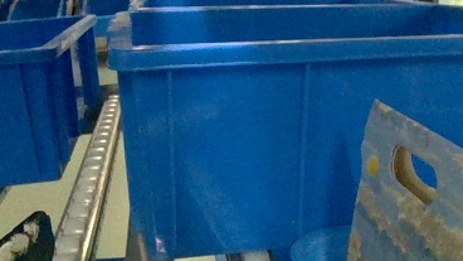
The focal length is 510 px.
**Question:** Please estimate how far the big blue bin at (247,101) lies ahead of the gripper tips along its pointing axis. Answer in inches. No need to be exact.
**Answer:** 10

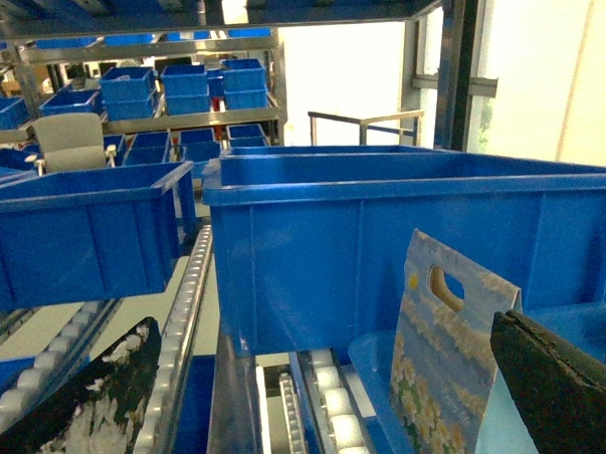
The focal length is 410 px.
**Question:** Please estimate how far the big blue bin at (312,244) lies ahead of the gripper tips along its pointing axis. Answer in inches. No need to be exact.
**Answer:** 10

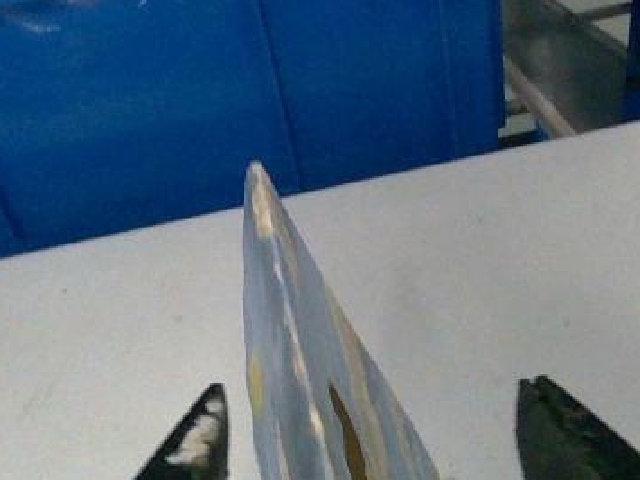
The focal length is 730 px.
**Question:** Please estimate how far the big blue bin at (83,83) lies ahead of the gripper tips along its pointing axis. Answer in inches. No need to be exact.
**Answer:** 13

